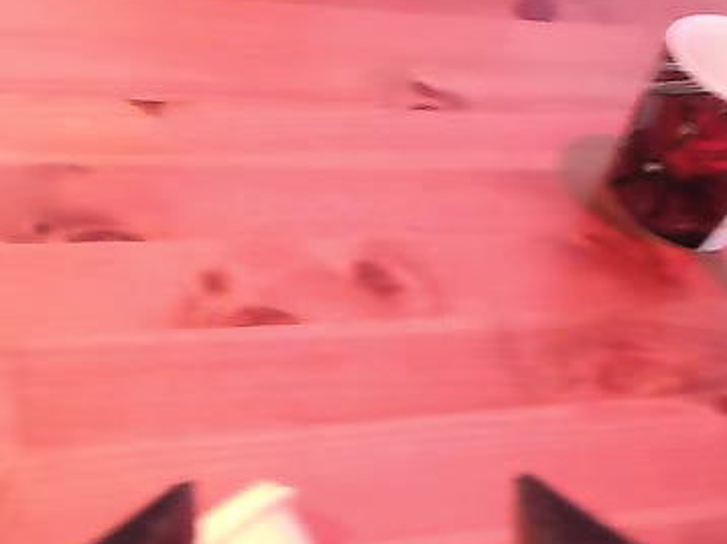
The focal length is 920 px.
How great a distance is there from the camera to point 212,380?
30.8cm

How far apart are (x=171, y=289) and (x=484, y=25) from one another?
0.905 feet

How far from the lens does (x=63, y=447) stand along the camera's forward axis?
276mm

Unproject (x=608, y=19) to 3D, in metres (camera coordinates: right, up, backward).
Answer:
(0.144, 0.150, -0.563)

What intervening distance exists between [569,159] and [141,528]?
0.371m

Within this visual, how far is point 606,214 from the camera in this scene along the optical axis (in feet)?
1.400

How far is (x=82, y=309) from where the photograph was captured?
1.034ft

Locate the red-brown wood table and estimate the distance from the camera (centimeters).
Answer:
(271, 112), 42.0 centimeters

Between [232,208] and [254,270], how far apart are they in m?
0.035

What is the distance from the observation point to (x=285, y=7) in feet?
1.601

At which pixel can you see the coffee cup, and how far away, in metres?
(717, 134), 0.384 metres

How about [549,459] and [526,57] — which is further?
[526,57]

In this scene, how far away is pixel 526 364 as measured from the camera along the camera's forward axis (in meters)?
0.349

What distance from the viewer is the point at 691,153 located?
396mm

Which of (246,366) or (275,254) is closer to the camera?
(246,366)

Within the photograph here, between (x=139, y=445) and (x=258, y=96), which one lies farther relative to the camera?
(x=258, y=96)

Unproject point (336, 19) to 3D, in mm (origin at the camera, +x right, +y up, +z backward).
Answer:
(-15, 134, -491)

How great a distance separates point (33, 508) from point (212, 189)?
15.7 centimetres

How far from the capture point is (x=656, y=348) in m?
0.373
